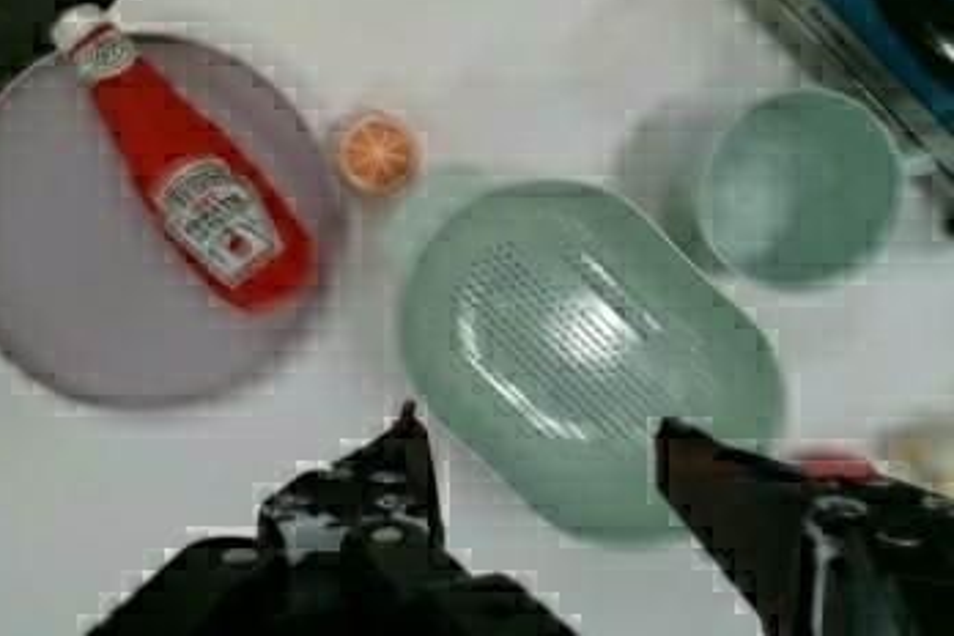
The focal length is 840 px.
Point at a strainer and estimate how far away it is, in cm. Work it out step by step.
Position in the image: (577, 341)
Edge pixels: (466, 446), (667, 245)
Size in the image = √((667 - 466)² + (446 - 245)²) = 284 px
Physical size ≈ 17.9 cm
Depth = focal length · physical size / size in the image = 840 · 17.9 / 284 = 52.9 cm
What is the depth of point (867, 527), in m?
0.115
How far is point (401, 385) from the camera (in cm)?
58.7
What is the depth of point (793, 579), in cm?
12.8
